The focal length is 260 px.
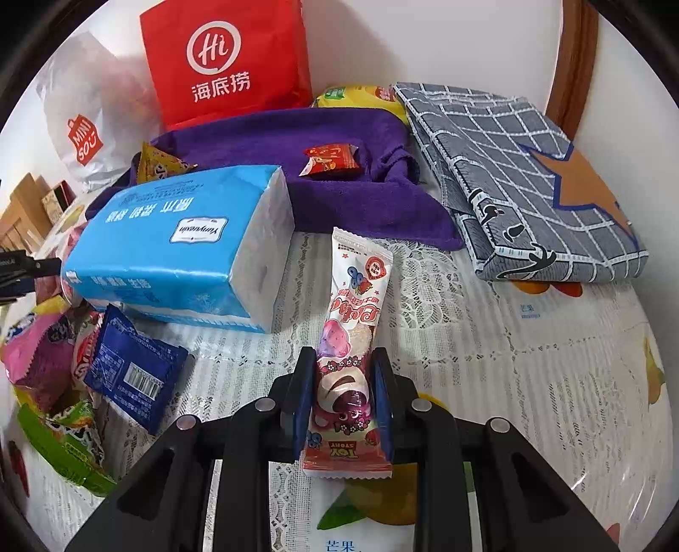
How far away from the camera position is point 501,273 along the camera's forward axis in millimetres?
139

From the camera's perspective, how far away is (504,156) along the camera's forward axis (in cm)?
22.2

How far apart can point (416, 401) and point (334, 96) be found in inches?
14.59

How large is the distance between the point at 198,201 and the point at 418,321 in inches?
5.22

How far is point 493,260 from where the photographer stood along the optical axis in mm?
133

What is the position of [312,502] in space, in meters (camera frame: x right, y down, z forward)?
(-0.014, 0.092, 0.084)

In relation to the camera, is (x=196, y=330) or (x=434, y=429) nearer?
(x=434, y=429)

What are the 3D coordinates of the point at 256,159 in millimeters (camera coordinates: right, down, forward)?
(-99, -144, 255)

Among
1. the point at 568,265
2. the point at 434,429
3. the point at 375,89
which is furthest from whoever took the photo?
the point at 375,89

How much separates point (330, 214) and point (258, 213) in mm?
67

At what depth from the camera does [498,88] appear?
30.7 centimetres

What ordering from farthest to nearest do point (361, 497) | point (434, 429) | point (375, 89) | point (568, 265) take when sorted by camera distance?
point (375, 89) > point (568, 265) > point (361, 497) > point (434, 429)

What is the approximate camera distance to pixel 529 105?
0.789ft

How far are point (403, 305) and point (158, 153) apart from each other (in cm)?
28.5

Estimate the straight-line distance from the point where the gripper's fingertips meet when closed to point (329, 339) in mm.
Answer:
25

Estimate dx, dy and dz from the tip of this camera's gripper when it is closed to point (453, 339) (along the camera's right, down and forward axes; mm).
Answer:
(58, -9, 3)

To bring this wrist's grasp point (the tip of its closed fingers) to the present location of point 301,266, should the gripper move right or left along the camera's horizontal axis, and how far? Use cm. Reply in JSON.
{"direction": "left", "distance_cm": 2.8}

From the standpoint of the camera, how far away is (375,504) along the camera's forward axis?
83mm

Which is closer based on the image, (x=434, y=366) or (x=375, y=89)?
(x=434, y=366)

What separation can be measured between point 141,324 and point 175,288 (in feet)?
0.26

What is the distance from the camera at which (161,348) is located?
0.381 feet

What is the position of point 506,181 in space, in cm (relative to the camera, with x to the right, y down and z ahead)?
(14.1, -9.4, 18.2)

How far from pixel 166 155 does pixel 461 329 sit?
32.3 cm

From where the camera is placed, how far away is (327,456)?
0.09 m

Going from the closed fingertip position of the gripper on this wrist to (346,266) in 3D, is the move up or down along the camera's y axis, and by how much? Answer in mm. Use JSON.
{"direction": "up", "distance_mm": 47}

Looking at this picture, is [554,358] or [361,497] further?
[554,358]

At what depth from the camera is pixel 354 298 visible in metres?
0.12
